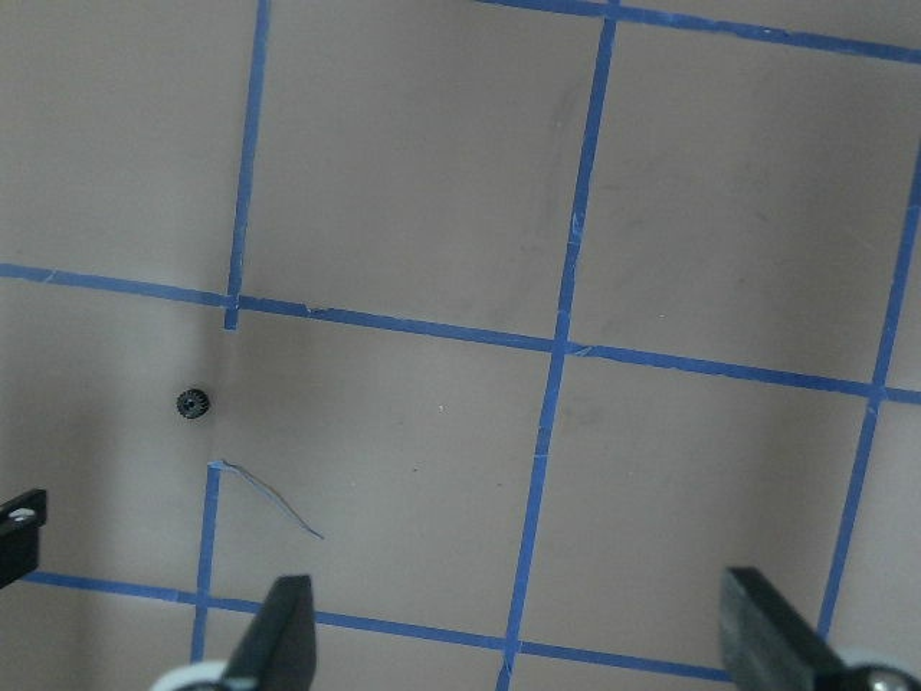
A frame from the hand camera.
Relative to my gripper, is the small black toothed bearing gear located at <193, 403> on the left or the right?

left

What's the approach distance from the fingertips to the small black toothed bearing gear located at <193, 403>? (Unit: millimetres)

344

